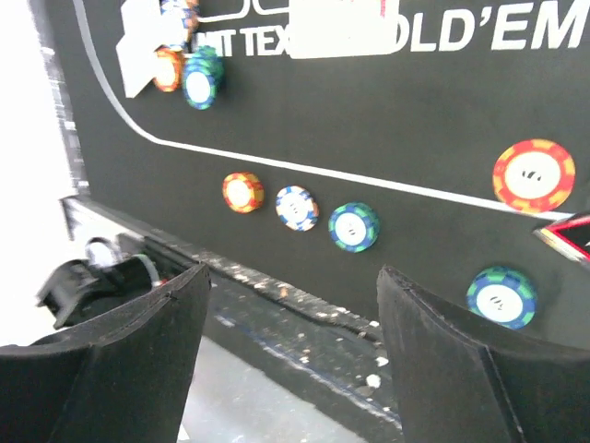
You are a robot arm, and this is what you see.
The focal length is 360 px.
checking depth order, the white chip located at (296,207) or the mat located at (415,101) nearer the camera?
The mat
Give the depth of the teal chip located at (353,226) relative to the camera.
About 29.6 cm
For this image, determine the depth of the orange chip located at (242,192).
About 36.1 cm
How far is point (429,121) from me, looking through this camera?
About 24.6 cm
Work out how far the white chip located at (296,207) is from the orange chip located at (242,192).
About 6.3 cm
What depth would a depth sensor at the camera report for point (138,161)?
About 49.7 cm
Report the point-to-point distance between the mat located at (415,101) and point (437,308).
About 19.1 cm
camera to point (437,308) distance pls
About 9.6 cm
